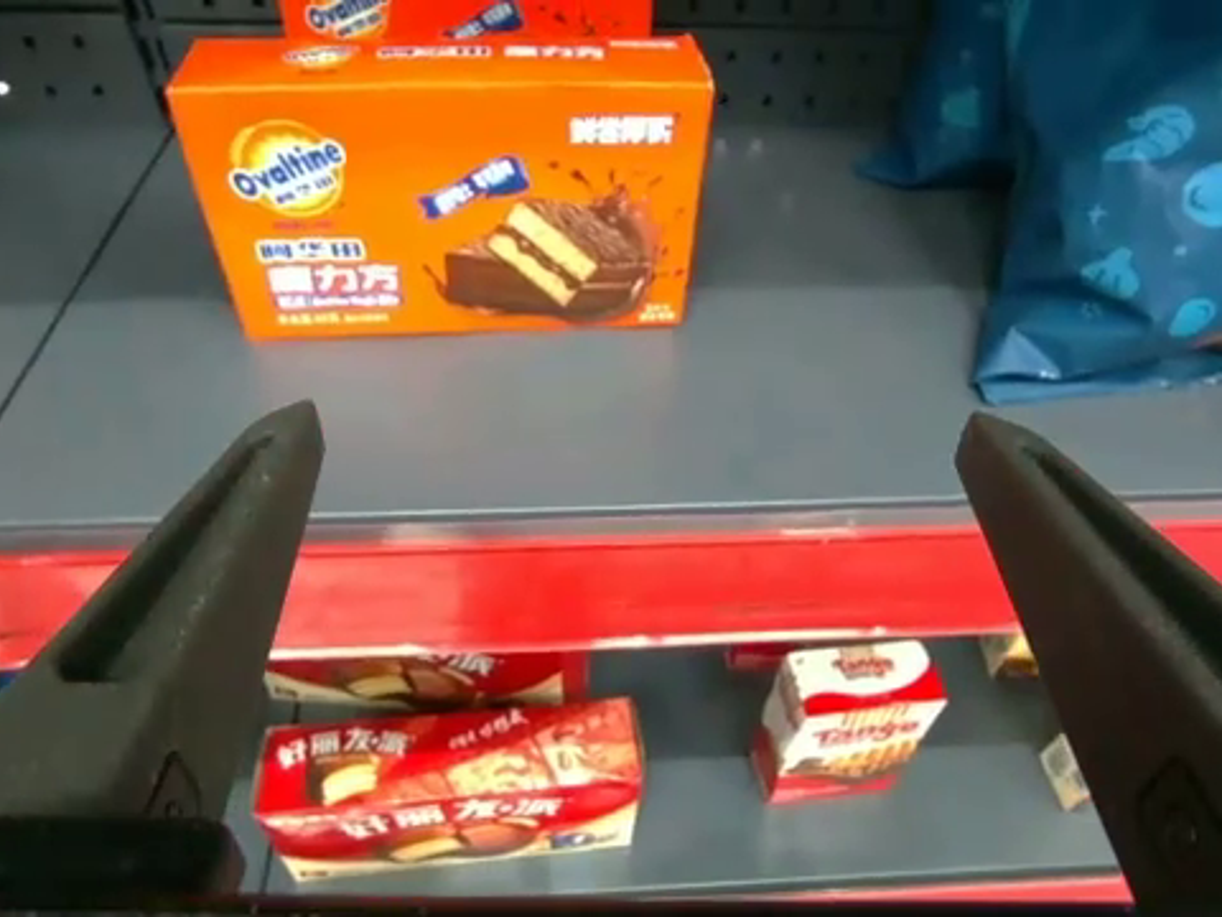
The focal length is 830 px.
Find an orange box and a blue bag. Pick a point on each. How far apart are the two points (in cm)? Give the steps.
Orange box: pixel (446, 187), depth ≈ 28.7 cm
Blue bag: pixel (1205, 255), depth ≈ 28.1 cm
Offset in the image plane ≈ 26.0 cm
Depth offset = 28.7 - 28.1 = 0.6 cm
Straight-line distance = sqrt(offset in the image plane^2 + depth offset^2) = sqrt(26.0^2 + 0.6^2) = 26.0 cm
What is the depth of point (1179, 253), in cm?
28.2
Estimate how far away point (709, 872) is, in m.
0.56
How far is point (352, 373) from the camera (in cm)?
31.4
